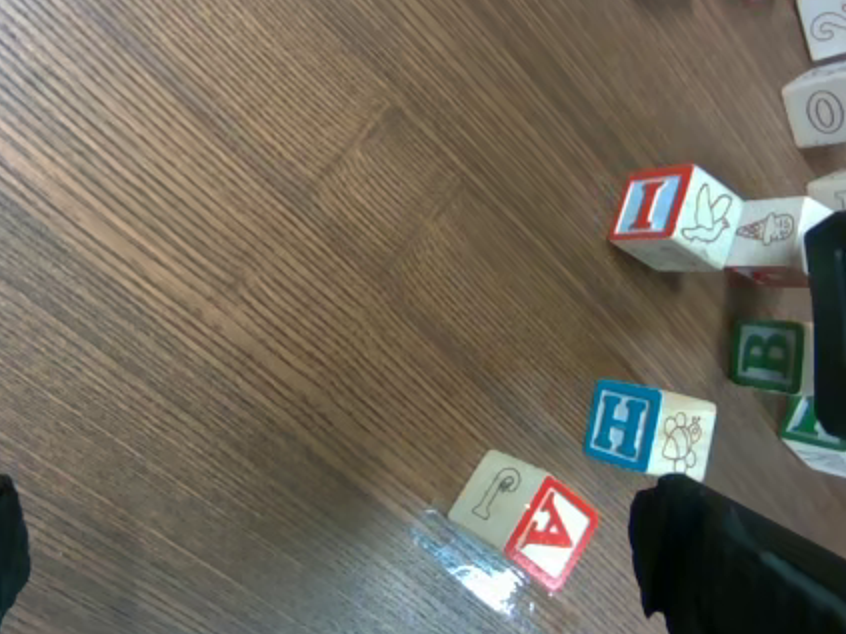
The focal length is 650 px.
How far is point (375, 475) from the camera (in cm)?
21.2
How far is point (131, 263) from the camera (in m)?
0.180
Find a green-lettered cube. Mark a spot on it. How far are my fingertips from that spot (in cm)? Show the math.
Where the fingertips would meet: pixel (332, 512), depth ≈ 9.5 cm
Green-lettered cube: pixel (771, 349), depth ≈ 26.7 cm
Ahead = object depth - fingertip depth = 26.7 - 9.5 = 17.2 cm
Right of the fingertips ≈ 18.0 cm
Down from the fingertips ≈ -0.6 cm
Distance = √(ahead² + right² + down²) = √(17.2² + 18.0² + (-0.6)²) = 24.9 cm
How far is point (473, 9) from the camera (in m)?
0.224
